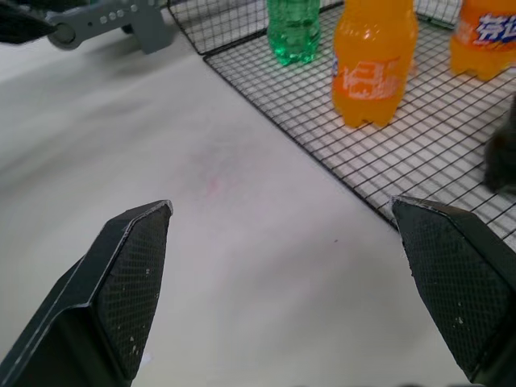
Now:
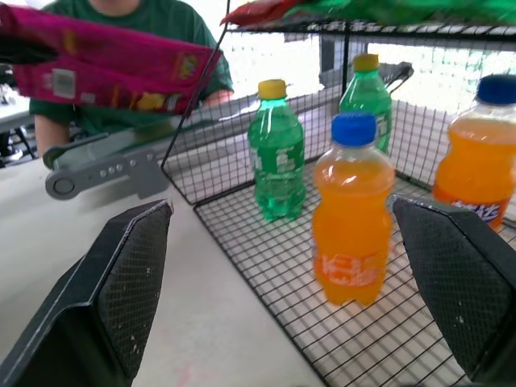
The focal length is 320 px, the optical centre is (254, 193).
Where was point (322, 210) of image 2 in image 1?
[345, 14]
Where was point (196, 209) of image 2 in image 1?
[206, 59]
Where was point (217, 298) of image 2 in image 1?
[236, 130]
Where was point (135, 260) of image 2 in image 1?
on the gripper
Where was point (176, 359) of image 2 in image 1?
[205, 175]
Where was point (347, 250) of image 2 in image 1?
[372, 53]
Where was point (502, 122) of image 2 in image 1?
out of view
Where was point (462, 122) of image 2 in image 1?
out of view
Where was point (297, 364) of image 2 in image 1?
[316, 172]
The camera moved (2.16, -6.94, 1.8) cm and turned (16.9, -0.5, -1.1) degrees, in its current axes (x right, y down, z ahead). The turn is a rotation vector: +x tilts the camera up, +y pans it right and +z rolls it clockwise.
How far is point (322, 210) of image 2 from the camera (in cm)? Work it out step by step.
In image 1: (345, 14)
Lens distortion: small
With the camera's turn undone = (345, 14) rotated by (-16.9, 0.5, 1.1) degrees = (340, 124)
Parallax in y = 124 − 210 = -86 px
Pixels from centre = 124 − 193 = -69 px
Depth = (focal length × move down − pixels from centre × move ahead) ÷ parallax = (320 × (-6.94) − (-69) × 1.8) ÷ (-86) = (-2220.8 − (-124.2)) ÷ (-86) = -2096.6 ÷ (-86) = 24.4 cm
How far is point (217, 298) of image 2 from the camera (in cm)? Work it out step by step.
In image 1: (236, 130)
Lens distortion: small
With the camera's turn undone = (236, 130) rotated by (-16.9, 0.5, 1.1) degrees = (239, 225)
Parallax in y = 225 − 298 = -73 px
Pixels from centre = 225 − 193 = 32 px
Depth = (focal length × move down − pixels from centre × move ahead) ÷ parallax = (320 × (-6.94) − 32 × 1.8) ÷ (-73) = (-2220.8 − 57.6) ÷ (-73) = -2278.4 ÷ (-73) = 31.2 cm
